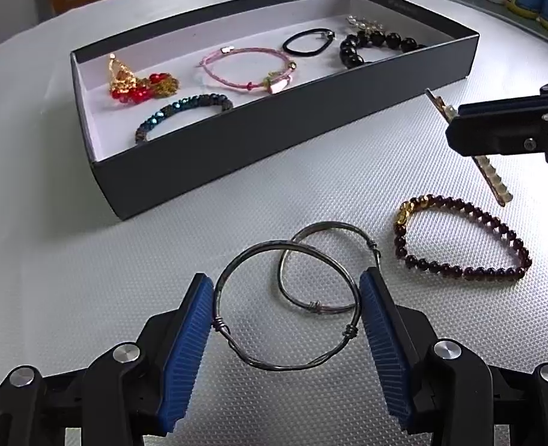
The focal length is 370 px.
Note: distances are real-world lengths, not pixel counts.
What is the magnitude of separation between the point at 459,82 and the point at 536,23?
0.312 metres

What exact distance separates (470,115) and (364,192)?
73 millimetres

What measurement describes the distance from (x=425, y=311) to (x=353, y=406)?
5.1 centimetres

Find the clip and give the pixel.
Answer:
[493,183]

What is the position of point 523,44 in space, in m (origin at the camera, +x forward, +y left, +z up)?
(0.326, -0.295, 0.204)

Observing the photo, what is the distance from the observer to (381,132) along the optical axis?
0.222 m

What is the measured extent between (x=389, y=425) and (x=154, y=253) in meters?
0.128

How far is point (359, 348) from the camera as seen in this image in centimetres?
13.8

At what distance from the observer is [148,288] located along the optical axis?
16.0cm

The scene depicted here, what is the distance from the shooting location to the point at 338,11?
0.345 metres

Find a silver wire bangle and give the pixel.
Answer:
(277, 368)

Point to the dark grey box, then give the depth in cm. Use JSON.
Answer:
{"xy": [289, 135], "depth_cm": 20.6}

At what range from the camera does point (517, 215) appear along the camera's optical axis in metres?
0.173

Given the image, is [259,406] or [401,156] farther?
[401,156]

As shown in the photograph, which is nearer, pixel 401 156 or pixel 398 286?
pixel 398 286

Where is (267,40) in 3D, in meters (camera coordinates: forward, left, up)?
(0.309, 0.007, 0.165)

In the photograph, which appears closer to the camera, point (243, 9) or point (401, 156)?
point (401, 156)

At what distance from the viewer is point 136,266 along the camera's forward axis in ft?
0.549

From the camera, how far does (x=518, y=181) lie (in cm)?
18.9

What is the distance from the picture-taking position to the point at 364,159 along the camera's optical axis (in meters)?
0.206
